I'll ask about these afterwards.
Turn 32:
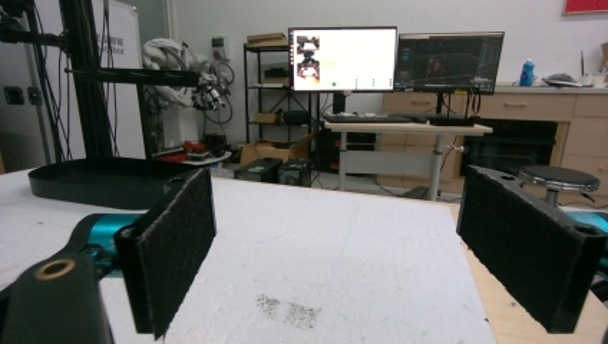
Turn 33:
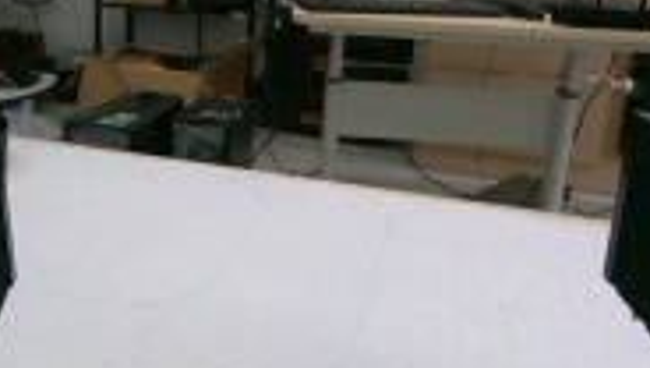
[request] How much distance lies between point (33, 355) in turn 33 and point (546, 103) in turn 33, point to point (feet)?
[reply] approximately 5.8 ft
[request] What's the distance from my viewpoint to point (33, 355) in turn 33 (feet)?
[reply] approximately 0.9 ft
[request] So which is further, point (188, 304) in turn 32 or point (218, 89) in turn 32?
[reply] point (218, 89) in turn 32
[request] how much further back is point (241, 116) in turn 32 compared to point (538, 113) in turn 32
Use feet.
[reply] approximately 4.4 ft
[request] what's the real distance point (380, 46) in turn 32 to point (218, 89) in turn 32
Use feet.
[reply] approximately 6.3 ft
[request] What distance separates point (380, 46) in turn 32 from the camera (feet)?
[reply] approximately 5.7 ft
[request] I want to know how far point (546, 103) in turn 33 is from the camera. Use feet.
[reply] approximately 6.3 ft
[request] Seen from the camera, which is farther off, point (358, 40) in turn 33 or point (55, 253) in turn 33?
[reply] point (358, 40) in turn 33
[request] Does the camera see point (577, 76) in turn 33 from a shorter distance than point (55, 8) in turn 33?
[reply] yes
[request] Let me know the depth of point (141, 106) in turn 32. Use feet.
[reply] approximately 1.8 ft
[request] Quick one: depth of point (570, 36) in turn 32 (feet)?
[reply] approximately 8.1 ft
